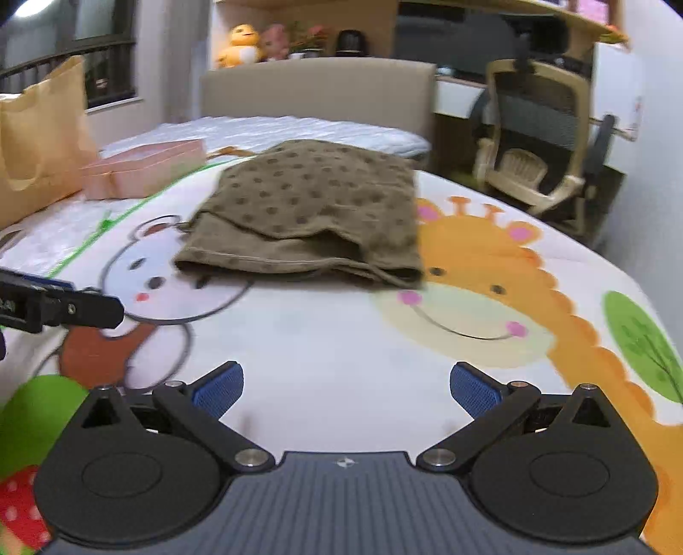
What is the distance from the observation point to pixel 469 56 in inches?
48.64

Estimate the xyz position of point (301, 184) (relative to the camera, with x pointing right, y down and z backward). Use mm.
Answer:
(-47, -105, -307)

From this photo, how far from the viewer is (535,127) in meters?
1.038

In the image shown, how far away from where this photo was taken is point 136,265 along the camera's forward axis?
0.271 metres

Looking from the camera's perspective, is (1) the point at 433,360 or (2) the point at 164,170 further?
(2) the point at 164,170

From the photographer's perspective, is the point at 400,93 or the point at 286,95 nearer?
the point at 400,93

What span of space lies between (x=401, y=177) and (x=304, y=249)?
168mm

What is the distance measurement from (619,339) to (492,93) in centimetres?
116.9

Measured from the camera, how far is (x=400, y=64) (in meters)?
1.135

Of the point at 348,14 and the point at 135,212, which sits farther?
the point at 348,14

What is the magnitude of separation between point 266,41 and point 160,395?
242.2cm

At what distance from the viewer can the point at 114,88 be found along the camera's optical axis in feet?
5.373

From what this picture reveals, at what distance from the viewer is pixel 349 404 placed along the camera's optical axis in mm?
171

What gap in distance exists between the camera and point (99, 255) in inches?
11.17

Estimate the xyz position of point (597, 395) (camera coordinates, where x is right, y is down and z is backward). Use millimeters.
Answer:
(73, 31, -68)

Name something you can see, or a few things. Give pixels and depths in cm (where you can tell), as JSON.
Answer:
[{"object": "headboard", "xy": [316, 92], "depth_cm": 134.5}, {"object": "tan bag", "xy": [38, 136]}, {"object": "gold office chair", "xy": [538, 141], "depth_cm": 98.4}]

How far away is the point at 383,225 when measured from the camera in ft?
0.976

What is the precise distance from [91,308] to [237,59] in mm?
2149
